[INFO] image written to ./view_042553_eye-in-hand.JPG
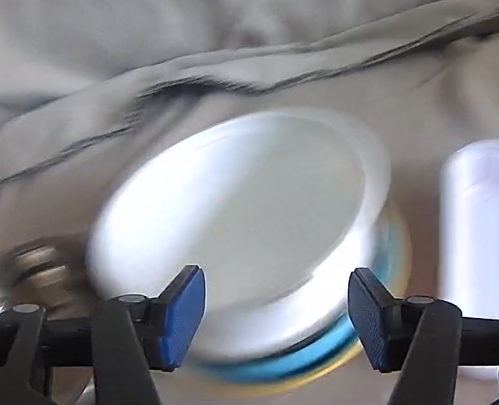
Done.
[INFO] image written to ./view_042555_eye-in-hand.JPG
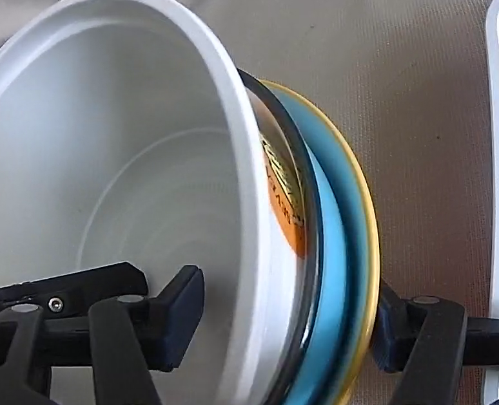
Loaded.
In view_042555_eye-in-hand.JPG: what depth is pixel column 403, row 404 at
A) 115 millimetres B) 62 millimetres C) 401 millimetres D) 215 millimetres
B)
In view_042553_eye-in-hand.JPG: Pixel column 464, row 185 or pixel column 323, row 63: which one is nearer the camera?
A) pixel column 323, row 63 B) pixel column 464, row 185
B)
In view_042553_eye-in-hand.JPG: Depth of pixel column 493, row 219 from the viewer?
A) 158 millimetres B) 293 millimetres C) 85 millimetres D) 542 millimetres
B)
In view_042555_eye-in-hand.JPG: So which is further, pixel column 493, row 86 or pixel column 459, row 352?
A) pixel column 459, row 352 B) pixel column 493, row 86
B)
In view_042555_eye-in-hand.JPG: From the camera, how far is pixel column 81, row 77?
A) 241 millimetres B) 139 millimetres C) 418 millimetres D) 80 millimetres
B)
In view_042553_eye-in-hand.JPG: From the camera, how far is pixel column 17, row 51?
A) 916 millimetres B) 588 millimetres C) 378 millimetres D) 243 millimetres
B)
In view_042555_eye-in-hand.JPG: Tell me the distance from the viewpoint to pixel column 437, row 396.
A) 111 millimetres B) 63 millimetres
B)
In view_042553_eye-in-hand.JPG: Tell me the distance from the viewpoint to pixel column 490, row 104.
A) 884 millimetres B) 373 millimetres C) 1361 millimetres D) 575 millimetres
B)
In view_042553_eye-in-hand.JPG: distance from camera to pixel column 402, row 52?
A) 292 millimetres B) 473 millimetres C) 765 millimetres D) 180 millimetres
B)
